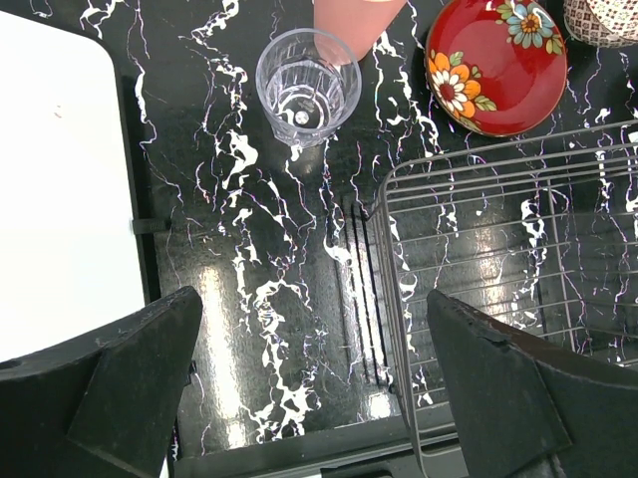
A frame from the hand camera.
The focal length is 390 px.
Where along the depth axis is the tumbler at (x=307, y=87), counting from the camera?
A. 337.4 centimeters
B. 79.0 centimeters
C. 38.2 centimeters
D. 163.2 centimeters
C
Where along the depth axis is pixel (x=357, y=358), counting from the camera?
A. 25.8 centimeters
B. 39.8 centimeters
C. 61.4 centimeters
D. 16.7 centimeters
B
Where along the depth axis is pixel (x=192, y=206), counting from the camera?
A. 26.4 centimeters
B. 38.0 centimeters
B
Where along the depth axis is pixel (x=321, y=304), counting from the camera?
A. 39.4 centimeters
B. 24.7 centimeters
A
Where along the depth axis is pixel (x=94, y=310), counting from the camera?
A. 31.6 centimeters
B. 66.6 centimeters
A
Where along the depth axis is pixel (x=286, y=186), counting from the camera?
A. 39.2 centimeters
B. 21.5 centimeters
A
